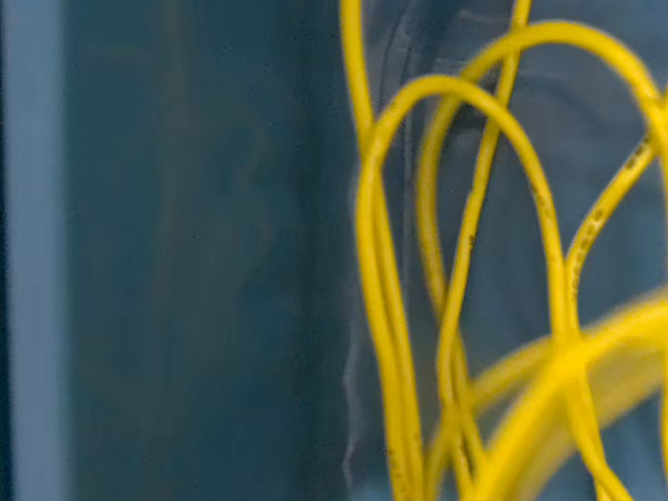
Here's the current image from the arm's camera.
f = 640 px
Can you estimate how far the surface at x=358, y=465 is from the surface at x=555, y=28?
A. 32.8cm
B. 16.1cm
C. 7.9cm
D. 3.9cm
C
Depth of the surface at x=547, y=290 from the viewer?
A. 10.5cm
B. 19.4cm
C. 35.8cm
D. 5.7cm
A
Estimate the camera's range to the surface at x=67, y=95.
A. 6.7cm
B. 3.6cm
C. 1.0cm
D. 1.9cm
A
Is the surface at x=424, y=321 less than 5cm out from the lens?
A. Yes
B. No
B
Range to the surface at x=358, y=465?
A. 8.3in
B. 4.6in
B
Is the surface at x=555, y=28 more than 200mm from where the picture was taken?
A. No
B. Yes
A
